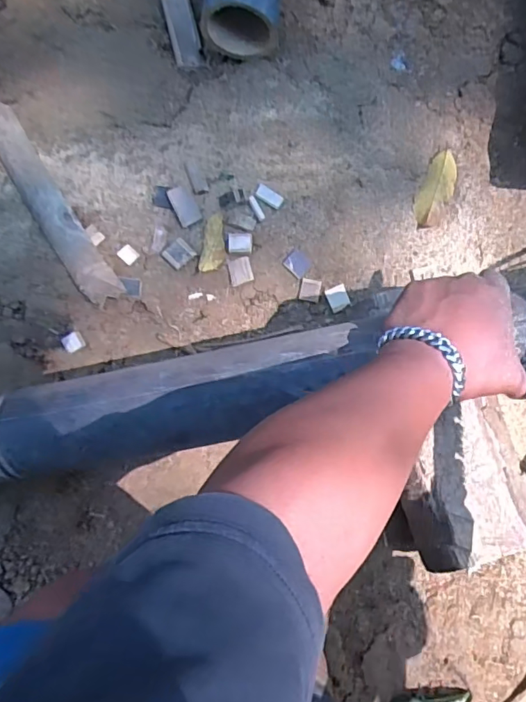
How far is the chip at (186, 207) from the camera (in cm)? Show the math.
Edges: (173, 187), (192, 225)
Actual span: about 5.3 cm
Span in the image = sqrt((192 - 173)^2 + (225 - 187)^2) = 42 px
Focal length: about 520 px
Depth = focal length * actual span / span in the image = 520 * 5.3 / 42 = 65.6 cm
